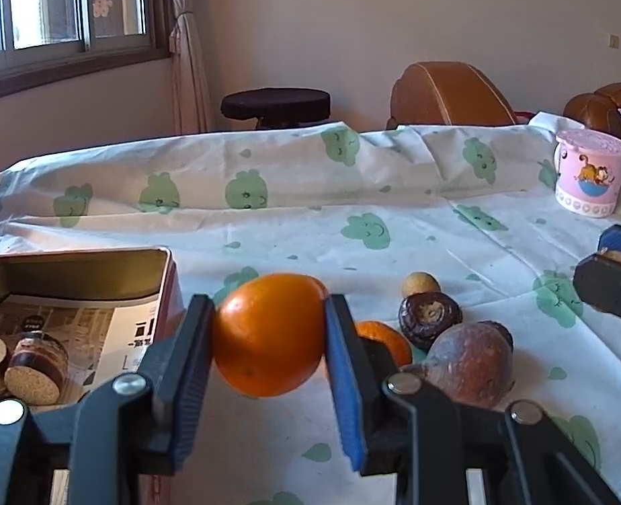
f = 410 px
### Please compare the dark round fruit at (430, 317) and the brownish fruit at (470, 361) and say which is nearer to the camera. Answer in JSON.
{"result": "brownish fruit"}

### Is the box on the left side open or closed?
The box is open at the top, so its contents are visible.

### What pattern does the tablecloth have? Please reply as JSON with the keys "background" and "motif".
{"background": "white", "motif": "green cloud-like shapes with faces and small leaf or drop shapes"}

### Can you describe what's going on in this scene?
A dark gripper with blue pads is holding a round orange item above a cloth-covered table. Several fruit- or vegetable-like items, an open box and a pink container sit on the table. Behind it are a dark round stool, brown leather-look seating and a window with a curtain.

